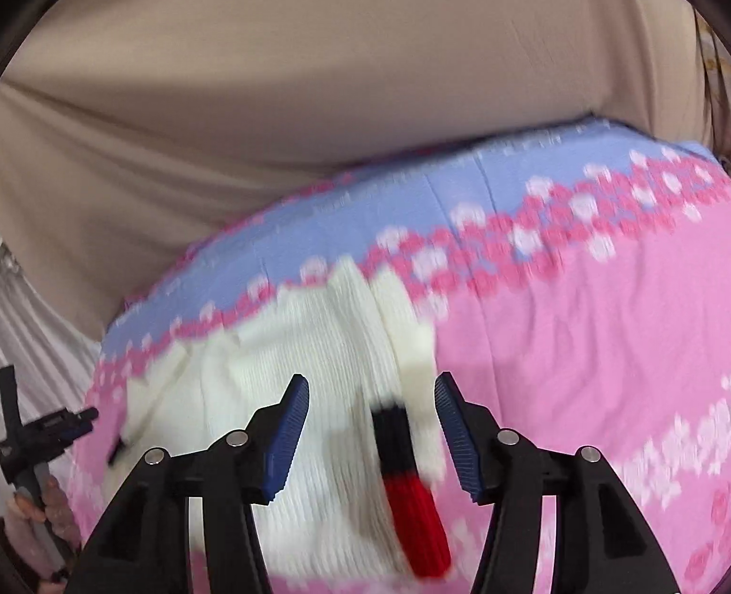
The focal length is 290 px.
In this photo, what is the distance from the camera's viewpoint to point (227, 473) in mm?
62

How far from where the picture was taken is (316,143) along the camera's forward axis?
1.383 feet

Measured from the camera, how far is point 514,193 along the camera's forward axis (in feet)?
0.996

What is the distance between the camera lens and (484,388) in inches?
7.87

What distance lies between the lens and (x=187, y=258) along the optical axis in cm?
59.2

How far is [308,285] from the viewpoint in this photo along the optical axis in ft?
1.137

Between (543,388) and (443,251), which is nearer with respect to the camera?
(543,388)

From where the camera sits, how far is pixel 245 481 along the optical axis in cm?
6.3

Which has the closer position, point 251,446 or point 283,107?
point 251,446

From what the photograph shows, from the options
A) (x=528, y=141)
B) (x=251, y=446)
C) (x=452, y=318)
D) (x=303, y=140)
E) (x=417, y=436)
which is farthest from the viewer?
(x=303, y=140)

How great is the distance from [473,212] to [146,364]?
559 millimetres

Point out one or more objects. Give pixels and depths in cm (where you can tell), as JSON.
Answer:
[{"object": "bedcover", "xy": [584, 345], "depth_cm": 18.2}, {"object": "beige curtain", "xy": [322, 84], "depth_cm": 31.6}, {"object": "sweater", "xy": [322, 350]}]

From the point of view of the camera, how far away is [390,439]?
6.27 inches

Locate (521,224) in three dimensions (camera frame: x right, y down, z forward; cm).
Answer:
(16.5, -7.8, 27.6)

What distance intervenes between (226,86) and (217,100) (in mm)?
31

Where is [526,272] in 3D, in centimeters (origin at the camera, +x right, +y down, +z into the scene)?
(14.8, -2.3, 24.3)

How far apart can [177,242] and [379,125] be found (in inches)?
20.34

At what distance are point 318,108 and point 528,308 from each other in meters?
0.369
